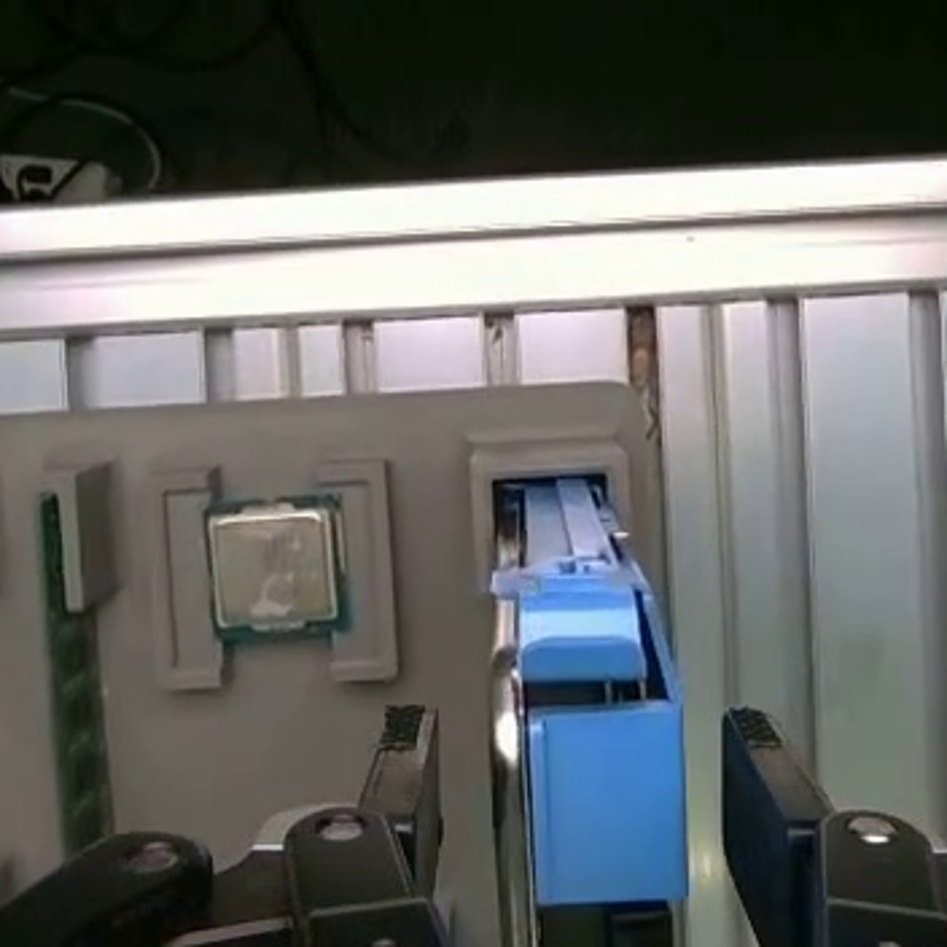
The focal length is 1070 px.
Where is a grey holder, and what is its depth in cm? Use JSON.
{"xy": [383, 439], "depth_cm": 29.2}
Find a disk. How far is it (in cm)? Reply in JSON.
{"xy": [598, 789], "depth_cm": 14.2}
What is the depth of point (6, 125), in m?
1.140
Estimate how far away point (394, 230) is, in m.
0.299
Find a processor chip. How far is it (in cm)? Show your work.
Position in the image: (273, 566)
Endpoints: (271, 502), (278, 634)
Size in the image = √((278 − 271)² + (634 − 502)²) = 132 px
Actual size ≈ 3.6 cm
Distance = focal length × actual size / size in the image = 1070 × 3.6 / 132 = 29.2 cm
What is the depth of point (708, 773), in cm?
30.1
